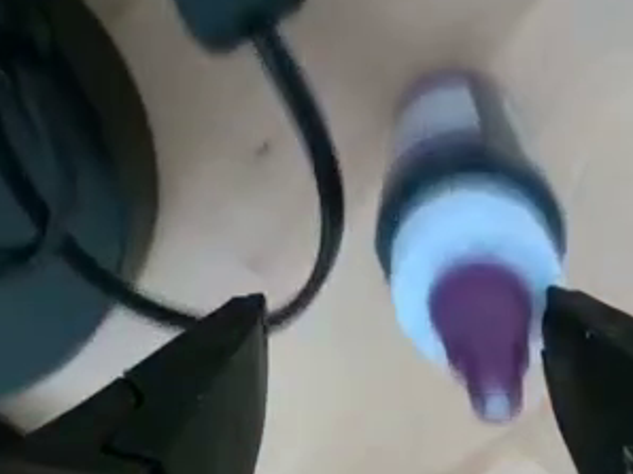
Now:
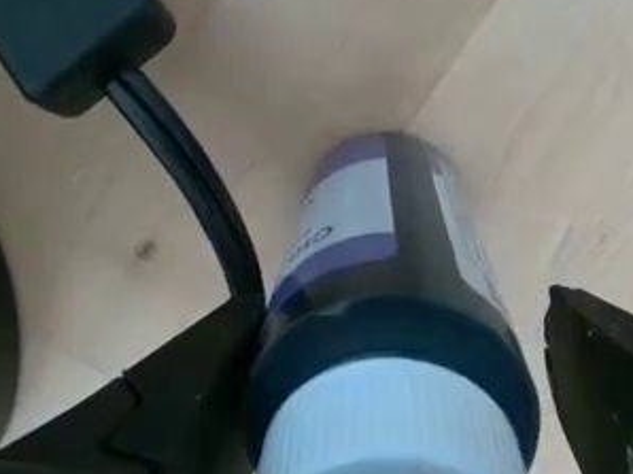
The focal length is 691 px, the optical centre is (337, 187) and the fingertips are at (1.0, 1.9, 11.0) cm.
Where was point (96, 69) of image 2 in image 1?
[244, 24]
